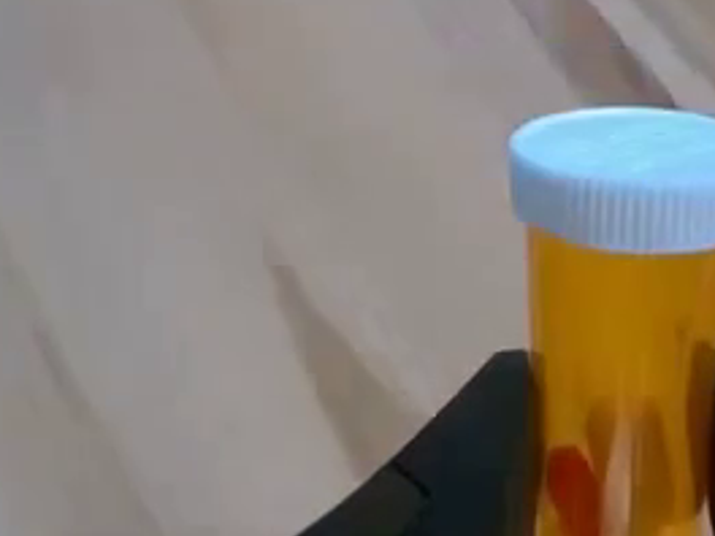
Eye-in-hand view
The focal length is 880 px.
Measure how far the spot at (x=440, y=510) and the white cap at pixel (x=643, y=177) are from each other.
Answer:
1.4 inches.
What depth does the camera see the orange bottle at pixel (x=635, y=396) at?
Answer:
3.3 inches.
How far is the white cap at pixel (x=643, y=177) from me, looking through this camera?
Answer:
3.0 inches.
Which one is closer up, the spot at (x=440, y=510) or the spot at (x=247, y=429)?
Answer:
The spot at (x=440, y=510).
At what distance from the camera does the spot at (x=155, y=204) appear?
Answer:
10.3 inches.
